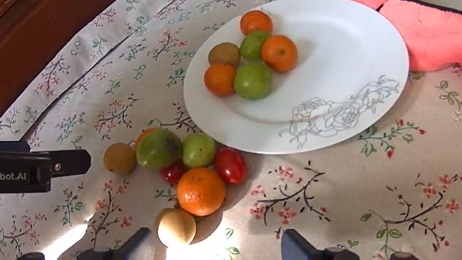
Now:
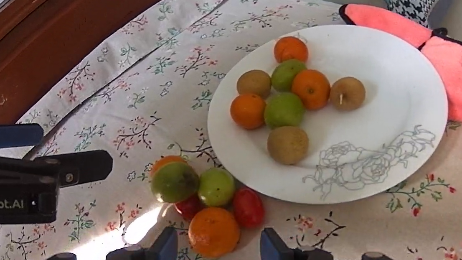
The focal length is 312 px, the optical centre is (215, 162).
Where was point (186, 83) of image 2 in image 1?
[159, 65]
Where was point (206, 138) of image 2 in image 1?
[184, 110]
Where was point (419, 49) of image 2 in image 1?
[377, 10]
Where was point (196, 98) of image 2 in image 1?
[170, 77]
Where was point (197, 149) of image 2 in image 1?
[176, 121]
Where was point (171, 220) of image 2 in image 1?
[158, 189]
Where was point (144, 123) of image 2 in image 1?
[123, 105]
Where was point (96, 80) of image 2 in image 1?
[71, 73]
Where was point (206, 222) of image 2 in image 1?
[193, 180]
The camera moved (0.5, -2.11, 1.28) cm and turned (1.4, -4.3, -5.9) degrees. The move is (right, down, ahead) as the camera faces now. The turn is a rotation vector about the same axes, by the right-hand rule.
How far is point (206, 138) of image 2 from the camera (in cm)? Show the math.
Match in image 1: (184, 110)
Lens distortion: small
Corrected for the turn = (184, 110) rotated by (-1.4, 4.3, 5.9) degrees = (213, 116)
Parallax in y = 116 - 138 = -22 px
Pixels from centre = 116 - 162 = -46 px
Depth = (focal length * move down - pixels from centre * move ahead) / parallax = (312 * (-2.11) - (-46) * 1.28) / (-22) = (-658.32 - (-58.88)) / (-22) = -599.44 / (-22) = 27.2 cm
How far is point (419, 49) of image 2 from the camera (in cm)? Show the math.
Match in image 1: (377, 10)
Lens distortion: too large to triangulate
Estimated depth ~ 23.0 cm
